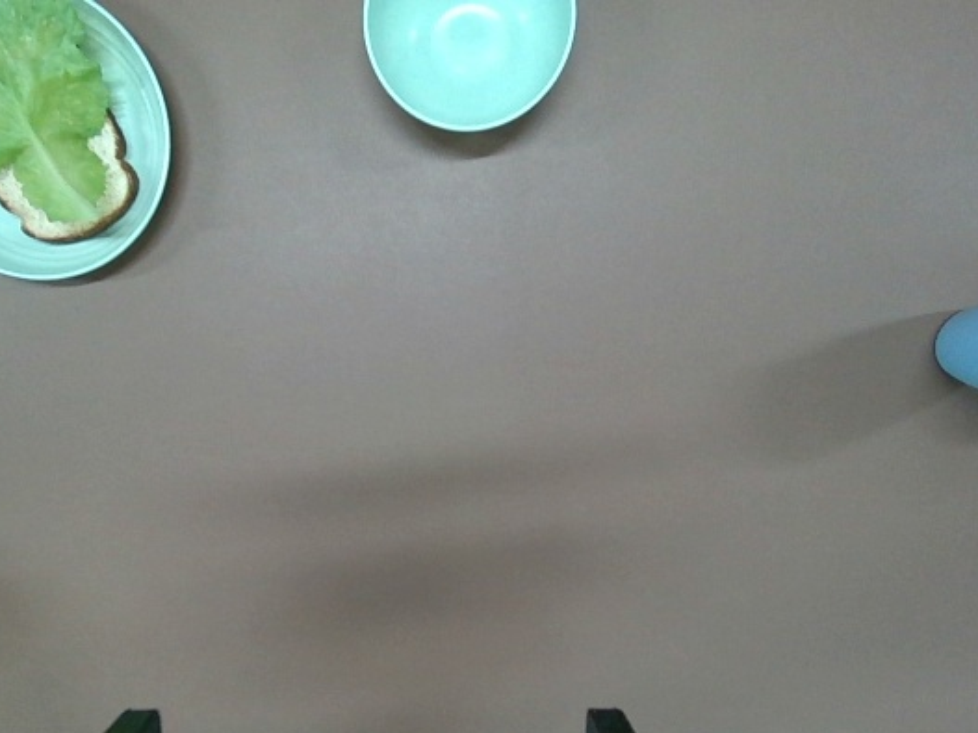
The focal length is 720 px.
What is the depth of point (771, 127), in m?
0.507
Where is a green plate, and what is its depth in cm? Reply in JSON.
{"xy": [141, 90], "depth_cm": 50.1}
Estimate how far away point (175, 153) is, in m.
0.517
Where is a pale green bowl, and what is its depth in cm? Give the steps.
Location: (470, 56)
Opposite edges: (373, 66), (563, 66)
Size in the image = 563 - 373 = 190 px
Real size ~ 12.3 cm
Distance from the camera = focal length * real size / size in the image = 720 * 12.3 / 190 = 46.6 cm
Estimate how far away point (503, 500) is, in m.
0.568
